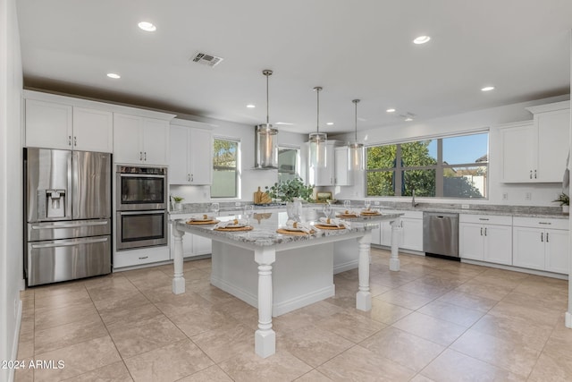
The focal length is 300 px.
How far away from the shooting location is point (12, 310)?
2162 millimetres

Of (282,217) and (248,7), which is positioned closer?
(248,7)

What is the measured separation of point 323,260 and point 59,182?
344 cm

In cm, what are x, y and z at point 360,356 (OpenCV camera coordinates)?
(54, 120, 219)

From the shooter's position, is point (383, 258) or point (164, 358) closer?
point (164, 358)

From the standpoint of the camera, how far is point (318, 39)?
9.10 ft

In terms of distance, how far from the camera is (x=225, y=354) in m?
2.22

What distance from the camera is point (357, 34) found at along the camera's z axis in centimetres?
266

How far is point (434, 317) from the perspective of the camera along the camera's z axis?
113 inches

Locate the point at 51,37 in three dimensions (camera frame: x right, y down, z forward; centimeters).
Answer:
(-212, -139, 272)

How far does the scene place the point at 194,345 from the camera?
2.34 meters

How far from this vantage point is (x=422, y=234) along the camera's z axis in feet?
17.9

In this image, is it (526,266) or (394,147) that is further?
(394,147)

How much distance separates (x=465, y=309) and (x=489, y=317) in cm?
21

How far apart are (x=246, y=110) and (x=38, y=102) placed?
2823mm

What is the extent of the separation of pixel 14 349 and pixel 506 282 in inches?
204

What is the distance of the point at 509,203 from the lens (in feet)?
16.2

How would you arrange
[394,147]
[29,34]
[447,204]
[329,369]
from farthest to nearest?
[394,147], [447,204], [29,34], [329,369]

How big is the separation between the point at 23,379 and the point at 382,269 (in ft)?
13.4

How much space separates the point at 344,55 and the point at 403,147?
156 inches

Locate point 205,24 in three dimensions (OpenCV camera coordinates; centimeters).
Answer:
(-68, -139, 252)

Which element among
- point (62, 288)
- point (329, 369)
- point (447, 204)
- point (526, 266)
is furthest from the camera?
point (447, 204)

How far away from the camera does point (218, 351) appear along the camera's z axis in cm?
227
